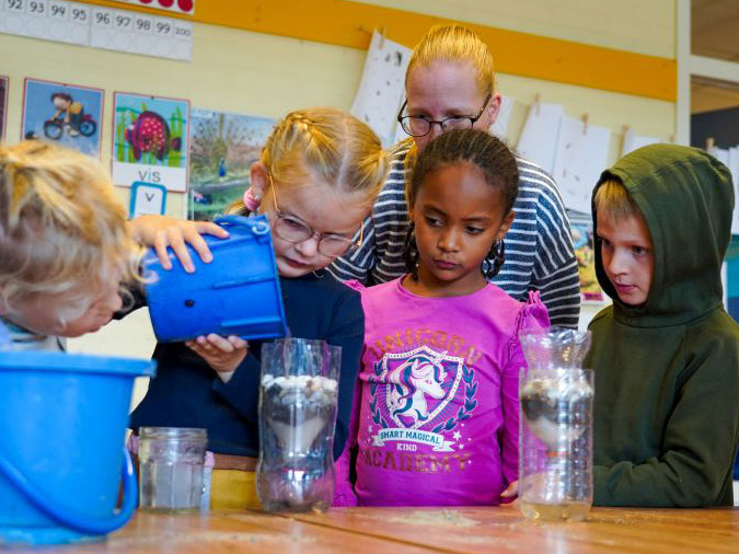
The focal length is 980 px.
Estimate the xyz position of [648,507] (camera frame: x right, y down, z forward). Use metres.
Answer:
(0.40, 0.33, 1.43)

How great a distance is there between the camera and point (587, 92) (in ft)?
13.1

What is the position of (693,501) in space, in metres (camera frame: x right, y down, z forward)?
(0.48, 0.33, 1.46)

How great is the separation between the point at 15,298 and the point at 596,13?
138 inches

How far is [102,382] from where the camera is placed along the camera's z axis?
781 millimetres

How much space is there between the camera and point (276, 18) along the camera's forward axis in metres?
3.36

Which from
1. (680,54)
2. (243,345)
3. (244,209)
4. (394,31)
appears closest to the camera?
(243,345)

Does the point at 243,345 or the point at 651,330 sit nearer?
the point at 243,345

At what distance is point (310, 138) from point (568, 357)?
536 millimetres

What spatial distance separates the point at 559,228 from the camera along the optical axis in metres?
1.94

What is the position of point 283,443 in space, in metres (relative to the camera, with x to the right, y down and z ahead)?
(-0.10, 0.19, 1.11)

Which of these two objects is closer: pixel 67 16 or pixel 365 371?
pixel 365 371

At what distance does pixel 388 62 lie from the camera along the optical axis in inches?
137

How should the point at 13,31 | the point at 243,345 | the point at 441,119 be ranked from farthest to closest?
the point at 13,31 → the point at 441,119 → the point at 243,345

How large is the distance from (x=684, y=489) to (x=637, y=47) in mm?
3006

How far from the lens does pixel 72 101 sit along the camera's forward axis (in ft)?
10.00

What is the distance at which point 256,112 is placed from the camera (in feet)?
10.9

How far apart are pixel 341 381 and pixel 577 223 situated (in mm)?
2672

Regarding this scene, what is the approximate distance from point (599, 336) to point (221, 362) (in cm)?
85

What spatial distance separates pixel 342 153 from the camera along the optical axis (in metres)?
1.41

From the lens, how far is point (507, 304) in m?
1.69

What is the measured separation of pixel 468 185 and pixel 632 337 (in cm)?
41

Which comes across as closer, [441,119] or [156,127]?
[441,119]
